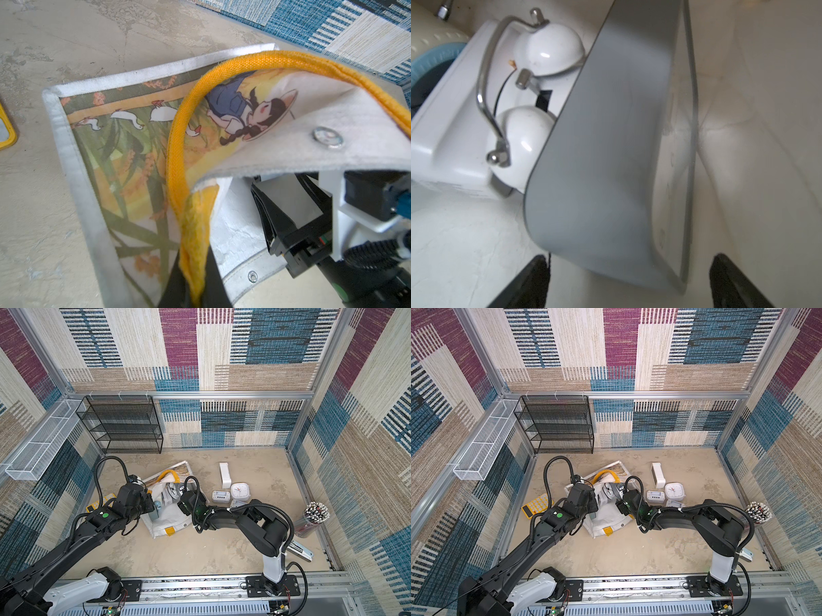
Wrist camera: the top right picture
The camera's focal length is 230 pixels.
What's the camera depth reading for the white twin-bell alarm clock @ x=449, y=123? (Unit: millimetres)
97 mm

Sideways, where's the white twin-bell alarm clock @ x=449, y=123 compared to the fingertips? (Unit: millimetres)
left by 78 mm

